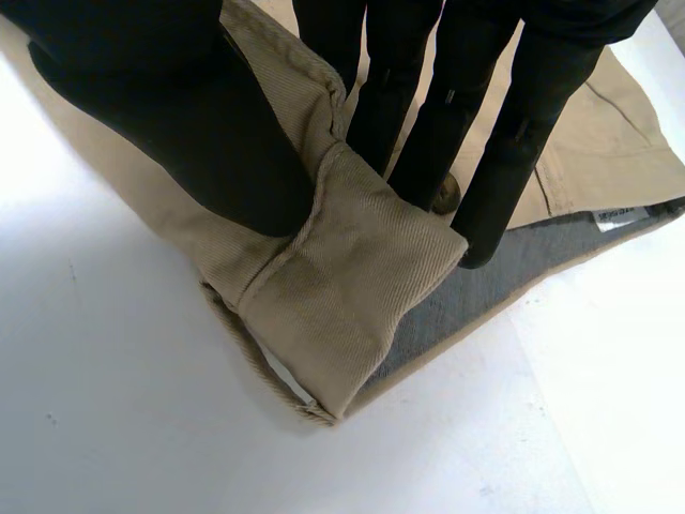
(1) Which is the closer of the two, pixel x=648, y=327 or pixel x=313, y=498?
Solution: pixel x=313, y=498
(2) please estimate depth for pixel x=460, y=465
Solution: 6.4 inches
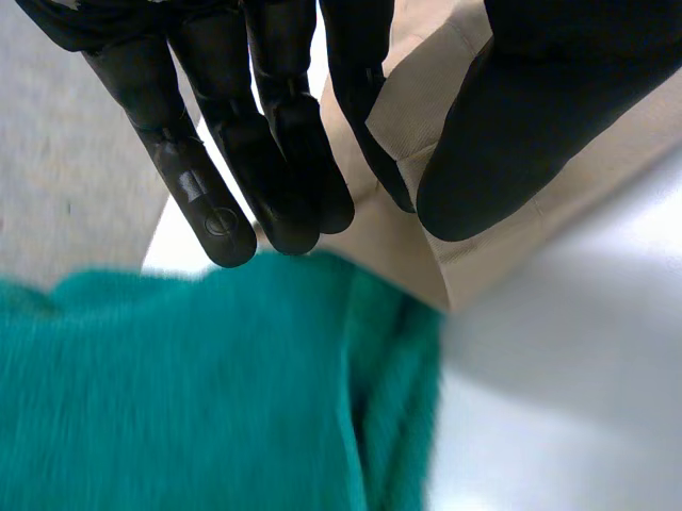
(3) please estimate depth for pixel x=53, y=138
Solution: 18.7 inches
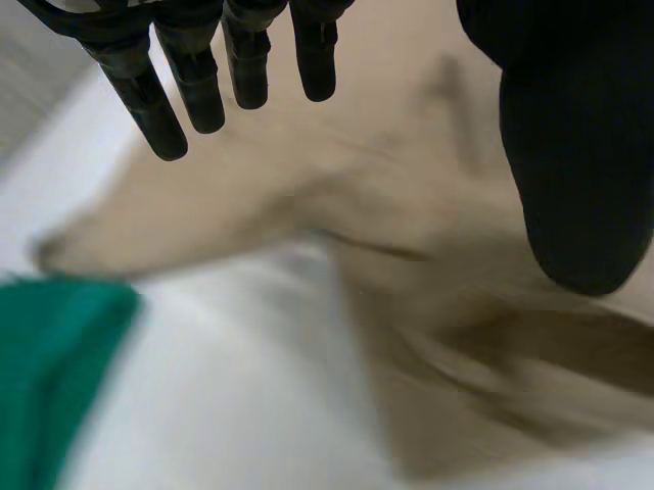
(4) please estimate depth for pixel x=48, y=86
Solution: 24.2 inches
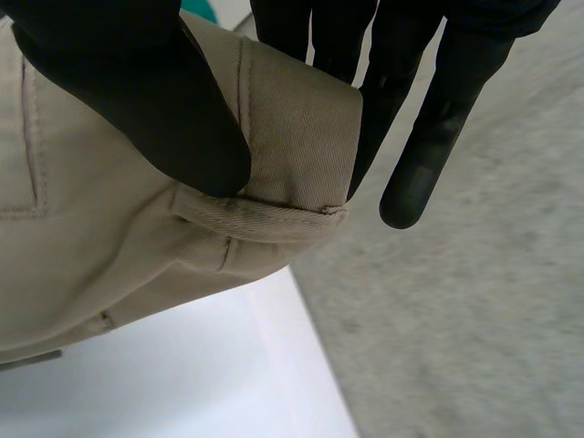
(5) please estimate depth for pixel x=486, y=144
Solution: 22.8 inches
